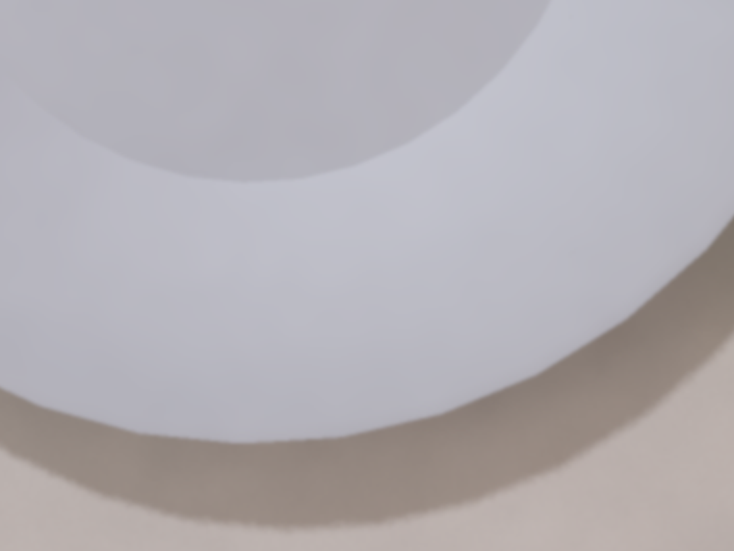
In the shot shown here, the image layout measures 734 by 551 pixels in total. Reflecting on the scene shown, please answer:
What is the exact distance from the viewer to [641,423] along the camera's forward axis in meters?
0.266

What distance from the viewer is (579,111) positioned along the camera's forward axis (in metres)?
0.240

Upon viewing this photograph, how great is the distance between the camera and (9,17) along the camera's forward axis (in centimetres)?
22.7

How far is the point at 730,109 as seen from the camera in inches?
9.36

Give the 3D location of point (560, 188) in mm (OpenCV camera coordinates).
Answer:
(32, -15, 241)

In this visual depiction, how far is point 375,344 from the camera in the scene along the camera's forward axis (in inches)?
9.46

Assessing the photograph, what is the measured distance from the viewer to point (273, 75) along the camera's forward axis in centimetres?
23.6

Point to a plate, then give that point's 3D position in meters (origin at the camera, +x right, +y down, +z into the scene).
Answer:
[256, 13], at (-0.019, -0.045, 0.233)

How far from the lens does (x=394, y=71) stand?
0.239 metres

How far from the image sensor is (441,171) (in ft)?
0.793

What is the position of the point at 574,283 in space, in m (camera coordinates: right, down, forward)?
(0.035, 0.001, 0.241)
